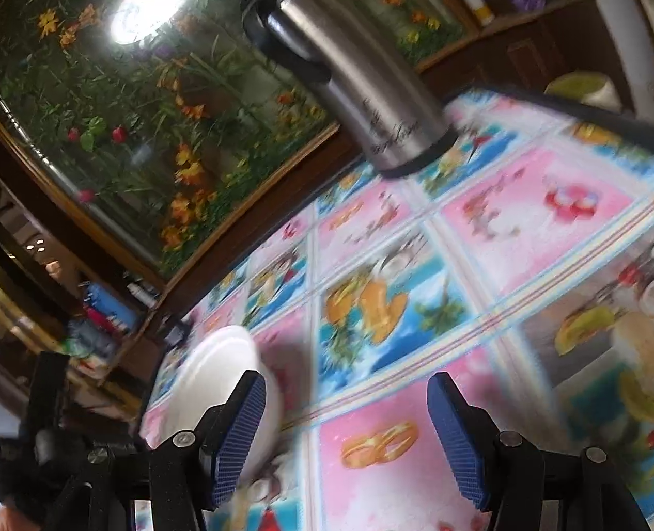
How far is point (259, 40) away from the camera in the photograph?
24.1cm

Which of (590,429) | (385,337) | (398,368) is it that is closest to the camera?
(590,429)

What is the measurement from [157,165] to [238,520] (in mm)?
1356

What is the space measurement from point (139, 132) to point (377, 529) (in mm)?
1449

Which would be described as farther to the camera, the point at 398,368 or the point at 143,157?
the point at 143,157

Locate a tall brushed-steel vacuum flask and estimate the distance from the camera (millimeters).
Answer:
(361,77), 304 millimeters

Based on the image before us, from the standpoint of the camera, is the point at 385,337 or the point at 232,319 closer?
the point at 385,337

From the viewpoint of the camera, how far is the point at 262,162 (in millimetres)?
1219

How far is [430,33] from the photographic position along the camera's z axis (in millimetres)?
913

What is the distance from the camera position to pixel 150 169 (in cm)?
119.1

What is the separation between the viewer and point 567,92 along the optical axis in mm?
699

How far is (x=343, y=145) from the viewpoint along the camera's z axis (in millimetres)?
1117

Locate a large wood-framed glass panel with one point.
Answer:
(138, 109)

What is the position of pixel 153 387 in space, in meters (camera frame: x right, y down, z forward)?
(-0.361, 0.241, 0.550)

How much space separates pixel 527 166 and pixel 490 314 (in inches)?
5.97

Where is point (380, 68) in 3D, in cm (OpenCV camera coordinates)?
(5.5, -22.0, 30.1)

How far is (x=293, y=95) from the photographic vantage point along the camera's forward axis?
3.596ft

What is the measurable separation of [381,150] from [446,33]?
99.9cm

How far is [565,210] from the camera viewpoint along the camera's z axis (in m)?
0.172
